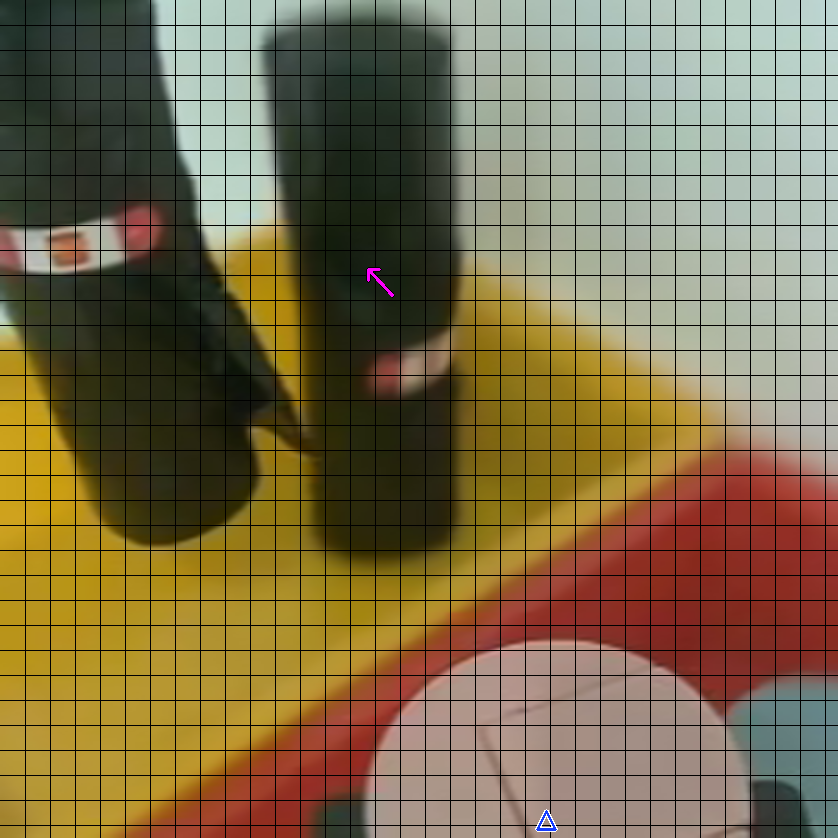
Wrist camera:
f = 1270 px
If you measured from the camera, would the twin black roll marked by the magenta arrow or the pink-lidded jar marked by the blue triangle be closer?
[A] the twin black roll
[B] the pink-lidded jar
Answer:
[B] the pink-lidded jar
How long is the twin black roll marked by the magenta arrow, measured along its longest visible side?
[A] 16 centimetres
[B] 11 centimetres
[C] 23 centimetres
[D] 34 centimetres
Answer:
[A] 16 centimetres
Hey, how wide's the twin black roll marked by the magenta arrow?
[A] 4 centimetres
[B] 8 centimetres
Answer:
[A] 4 centimetres
